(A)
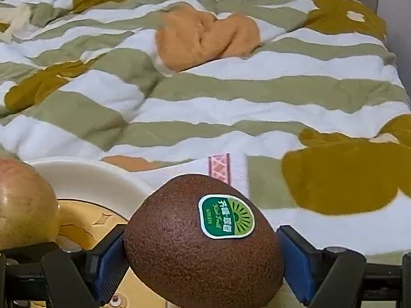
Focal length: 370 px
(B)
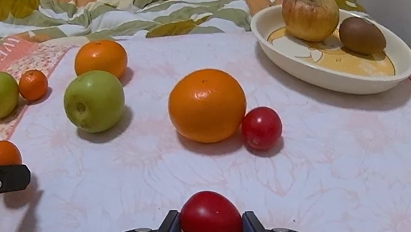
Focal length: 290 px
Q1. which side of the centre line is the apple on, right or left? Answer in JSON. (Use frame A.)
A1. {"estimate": "left"}

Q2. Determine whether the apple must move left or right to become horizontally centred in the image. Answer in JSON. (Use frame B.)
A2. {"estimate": "right"}

